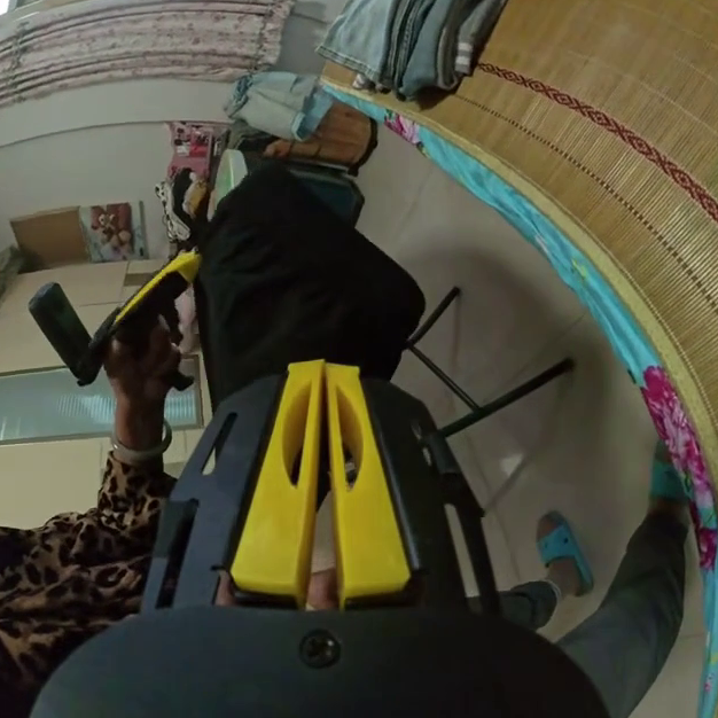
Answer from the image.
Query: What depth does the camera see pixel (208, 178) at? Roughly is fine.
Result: 162cm.
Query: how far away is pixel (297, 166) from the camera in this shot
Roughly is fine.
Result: 160cm.
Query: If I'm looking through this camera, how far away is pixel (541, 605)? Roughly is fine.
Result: 50cm.
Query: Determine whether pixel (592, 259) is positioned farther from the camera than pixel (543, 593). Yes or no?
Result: No.
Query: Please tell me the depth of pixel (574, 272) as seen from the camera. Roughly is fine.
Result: 31cm.
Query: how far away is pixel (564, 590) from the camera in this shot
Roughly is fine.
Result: 58cm.
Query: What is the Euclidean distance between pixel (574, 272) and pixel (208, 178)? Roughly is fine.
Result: 196cm.
